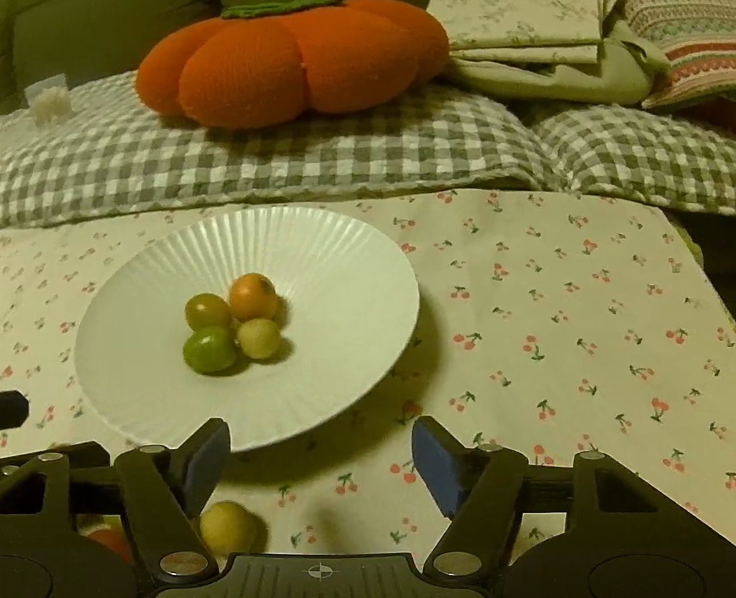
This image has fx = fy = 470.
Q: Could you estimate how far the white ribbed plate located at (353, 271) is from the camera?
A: 30 centimetres
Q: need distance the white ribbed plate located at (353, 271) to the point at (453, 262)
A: 9 centimetres
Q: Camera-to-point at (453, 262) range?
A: 35 centimetres
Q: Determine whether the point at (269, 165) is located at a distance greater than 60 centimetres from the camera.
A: nope
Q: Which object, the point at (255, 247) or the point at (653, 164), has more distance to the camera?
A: the point at (653, 164)
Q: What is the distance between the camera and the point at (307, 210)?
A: 34 centimetres
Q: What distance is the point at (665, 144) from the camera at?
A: 42 centimetres
